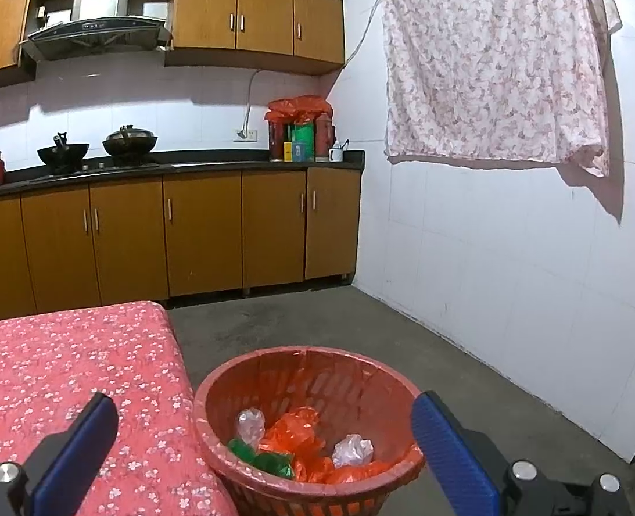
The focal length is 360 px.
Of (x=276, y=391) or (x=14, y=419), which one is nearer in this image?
(x=14, y=419)

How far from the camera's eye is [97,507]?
196 mm

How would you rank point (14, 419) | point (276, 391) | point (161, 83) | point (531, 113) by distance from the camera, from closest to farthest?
point (14, 419) → point (276, 391) → point (531, 113) → point (161, 83)

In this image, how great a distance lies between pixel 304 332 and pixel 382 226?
761mm

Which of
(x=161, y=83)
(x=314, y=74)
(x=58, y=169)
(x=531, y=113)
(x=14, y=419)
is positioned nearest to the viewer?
(x=14, y=419)

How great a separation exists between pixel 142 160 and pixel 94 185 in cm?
41.1

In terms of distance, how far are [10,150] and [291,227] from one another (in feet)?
6.09

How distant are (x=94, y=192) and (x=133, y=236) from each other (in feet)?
0.99

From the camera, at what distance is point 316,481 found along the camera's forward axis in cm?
36.3

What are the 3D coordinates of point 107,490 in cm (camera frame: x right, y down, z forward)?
(-17.4, 19.6, 21.6)

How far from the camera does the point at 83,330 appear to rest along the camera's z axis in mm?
494

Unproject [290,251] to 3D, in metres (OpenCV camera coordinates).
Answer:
(-0.151, -0.038, 2.031)

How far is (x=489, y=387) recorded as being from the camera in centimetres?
122.2

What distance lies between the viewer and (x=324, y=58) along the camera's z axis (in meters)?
2.04

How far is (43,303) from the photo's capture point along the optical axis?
1.42 metres

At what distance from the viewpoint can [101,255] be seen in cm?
153.6

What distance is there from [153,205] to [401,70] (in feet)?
4.75

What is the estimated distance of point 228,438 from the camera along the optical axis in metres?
0.40

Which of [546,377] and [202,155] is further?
[202,155]

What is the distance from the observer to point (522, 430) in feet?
3.18

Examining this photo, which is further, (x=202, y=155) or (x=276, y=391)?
(x=202, y=155)

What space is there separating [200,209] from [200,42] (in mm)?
991

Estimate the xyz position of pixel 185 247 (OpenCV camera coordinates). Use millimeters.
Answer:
(-674, -61, 1744)
